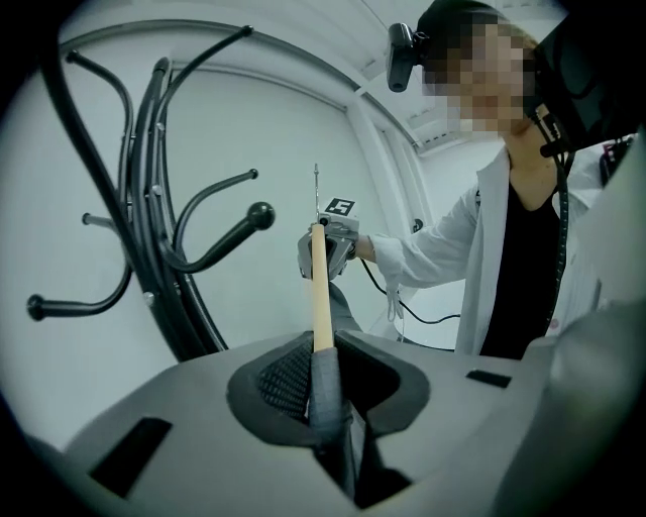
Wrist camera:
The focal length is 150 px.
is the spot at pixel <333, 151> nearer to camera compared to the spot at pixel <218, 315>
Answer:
no
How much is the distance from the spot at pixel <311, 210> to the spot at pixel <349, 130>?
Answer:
1213 mm
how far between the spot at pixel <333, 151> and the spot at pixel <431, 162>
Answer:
3331 mm
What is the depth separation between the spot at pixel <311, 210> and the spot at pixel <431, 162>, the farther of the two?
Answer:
1932 mm
